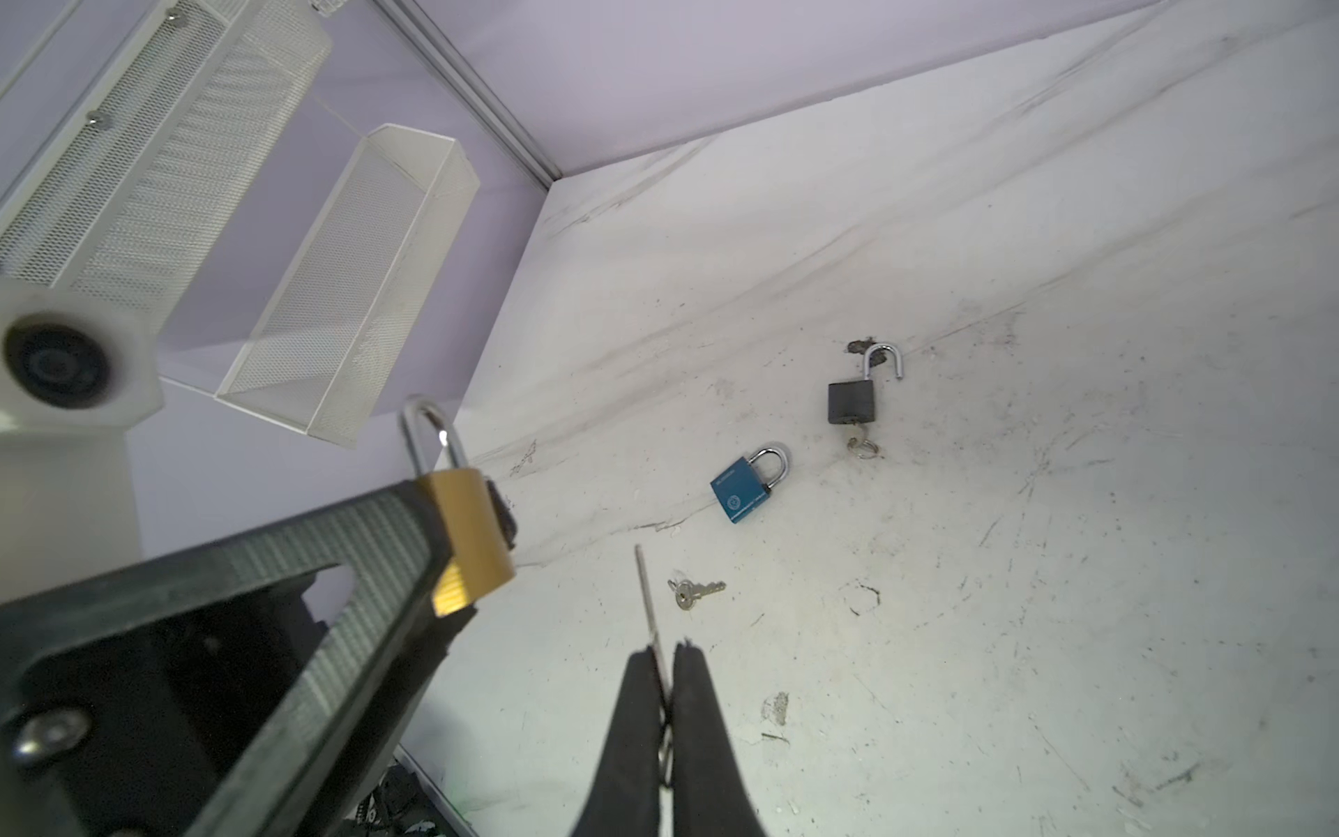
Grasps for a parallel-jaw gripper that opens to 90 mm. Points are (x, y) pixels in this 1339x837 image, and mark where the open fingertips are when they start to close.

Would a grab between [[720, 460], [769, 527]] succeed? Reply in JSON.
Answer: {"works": true}

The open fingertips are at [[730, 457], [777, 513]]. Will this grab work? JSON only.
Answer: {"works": true}

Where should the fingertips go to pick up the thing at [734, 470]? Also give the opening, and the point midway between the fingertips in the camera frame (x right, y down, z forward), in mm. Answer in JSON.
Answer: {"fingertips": [[736, 453], [776, 513]], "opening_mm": 59, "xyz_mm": [74, 56, 371]}

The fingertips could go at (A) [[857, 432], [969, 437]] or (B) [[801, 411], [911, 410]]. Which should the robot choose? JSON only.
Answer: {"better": "B", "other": "slips"}

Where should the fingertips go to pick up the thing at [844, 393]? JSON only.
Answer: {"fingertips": [[847, 363], [868, 435]]}

